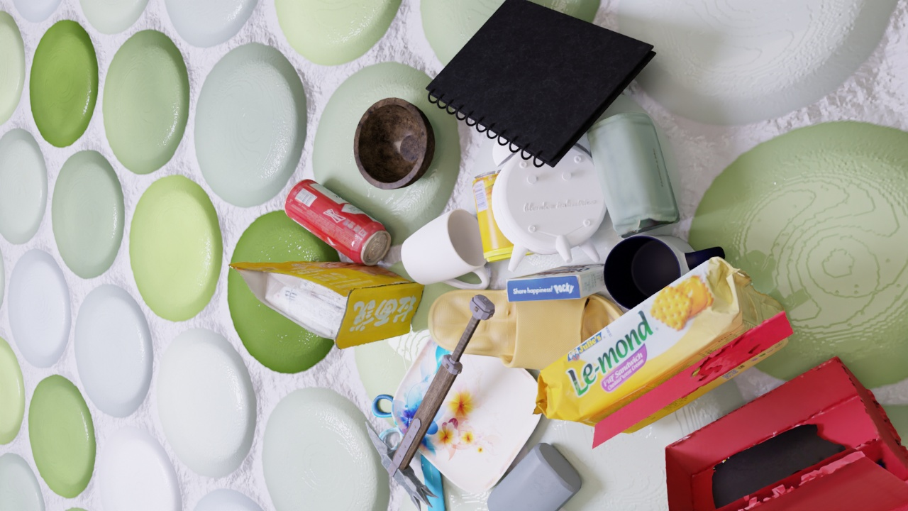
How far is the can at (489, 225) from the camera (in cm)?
80.1
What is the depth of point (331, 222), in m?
0.909
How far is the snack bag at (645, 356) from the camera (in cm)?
65.9
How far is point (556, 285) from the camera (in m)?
0.703
